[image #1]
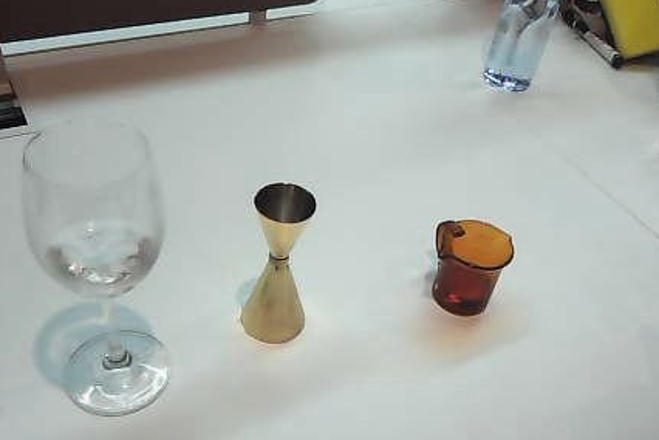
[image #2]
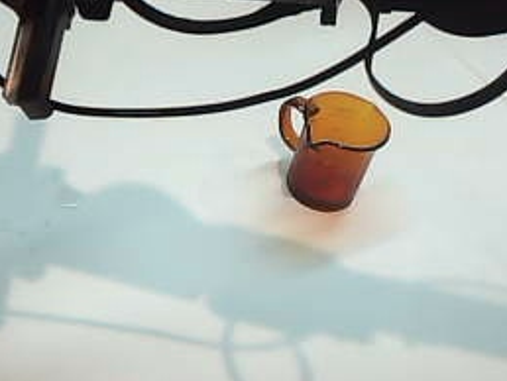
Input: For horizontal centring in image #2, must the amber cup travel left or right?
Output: Left
